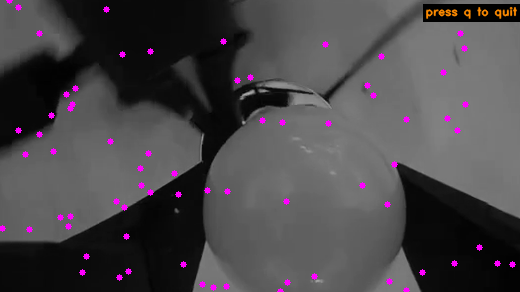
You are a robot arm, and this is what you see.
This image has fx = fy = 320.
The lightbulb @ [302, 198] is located 2.5 cm from the end effector's fingertips.
